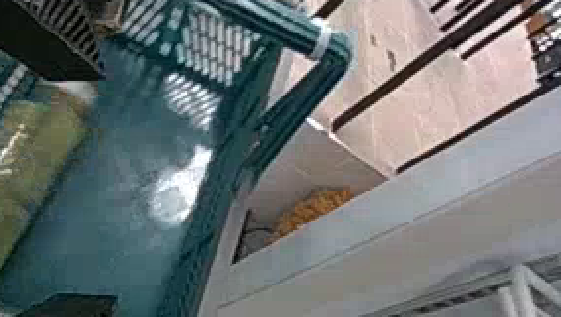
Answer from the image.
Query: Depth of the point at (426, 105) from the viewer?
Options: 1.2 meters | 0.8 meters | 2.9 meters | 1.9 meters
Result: 1.9 meters
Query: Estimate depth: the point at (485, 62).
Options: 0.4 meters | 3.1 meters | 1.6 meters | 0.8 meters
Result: 3.1 meters
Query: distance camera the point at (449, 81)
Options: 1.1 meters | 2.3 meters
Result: 2.3 meters
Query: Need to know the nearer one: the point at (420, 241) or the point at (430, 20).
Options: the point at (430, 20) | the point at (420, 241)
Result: the point at (420, 241)
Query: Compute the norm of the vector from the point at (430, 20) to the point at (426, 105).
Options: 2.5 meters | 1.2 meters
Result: 1.2 meters
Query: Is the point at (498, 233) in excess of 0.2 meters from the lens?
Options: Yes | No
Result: Yes
